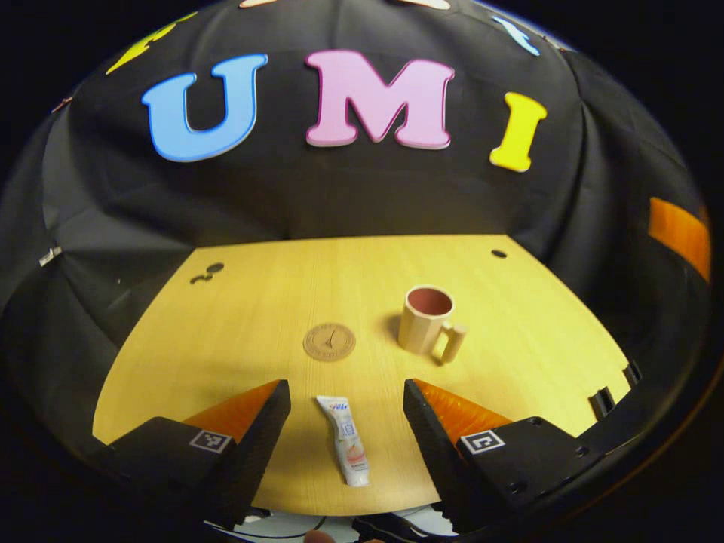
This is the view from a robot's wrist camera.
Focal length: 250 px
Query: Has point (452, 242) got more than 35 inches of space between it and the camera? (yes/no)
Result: No.
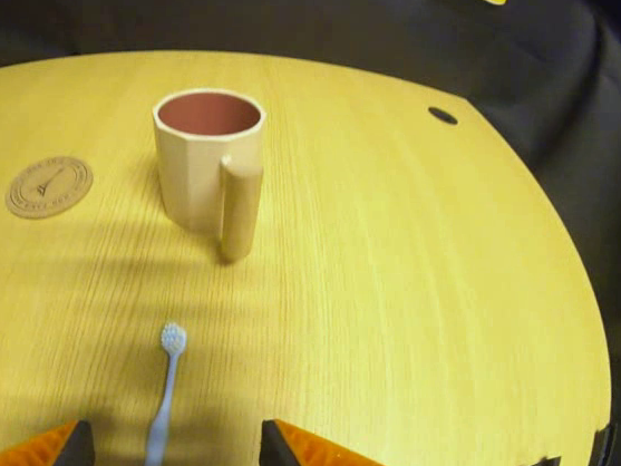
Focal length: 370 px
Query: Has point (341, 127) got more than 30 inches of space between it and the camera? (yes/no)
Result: No.
